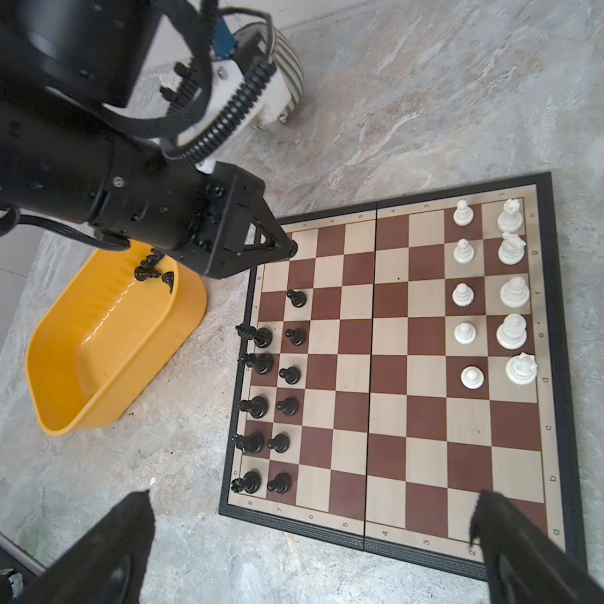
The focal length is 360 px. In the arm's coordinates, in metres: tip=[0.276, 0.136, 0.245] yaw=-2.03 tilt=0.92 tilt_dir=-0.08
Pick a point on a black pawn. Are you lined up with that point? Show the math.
Black pawn: at (288, 406)
Where the gripper would land if it went straight down: (430, 474)
Error right in the picture: about -0.118 m
Error up in the picture: about 0.053 m
Picture right, in the arm's axes = (cos(yaw), sin(yaw)) = (cos(-2.03), sin(-2.03)) = (-0.443, -0.896)
Picture up, in the arm's axes = (-sin(yaw), cos(yaw)) = (0.896, -0.443)
Move = error right * picture right + error up * picture up = -0.118 * (-0.443, -0.896) + 0.053 * (0.896, -0.443) = (0.100, 0.082) m
Target = tip + move = (0.276, 0.136) + (0.100, 0.082) = (0.376, 0.218) m
Length of the move = sqrt(0.100^2 + 0.082^2) = 0.129 m
Lined up (within 0.02 m)? 0.129 >= 0.02, so no
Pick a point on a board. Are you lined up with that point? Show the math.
Board: at (402, 441)
Where the gripper would land if it went straight down: (430, 474)
Error right in the picture: about -0.019 m
Error up in the picture: about 0.023 m
Picture right, in the arm's axes = (cos(yaw), sin(yaw)) = (cos(-2.03), sin(-2.03)) = (-0.443, -0.896)
Picture up, in the arm's axes = (-sin(yaw), cos(yaw)) = (0.896, -0.443)
Move = error right * picture right + error up * picture up = -0.019 * (-0.443, -0.896) + 0.023 * (0.896, -0.443) = (0.029, 0.007) m
Target = tip + move = (0.276, 0.136) + (0.029, 0.007) = (0.305, 0.143) m
Length of the move = sqrt(0.029^2 + 0.007^2) = 0.030 m
Lined up (within 0.02 m)? 0.030 >= 0.02, so no
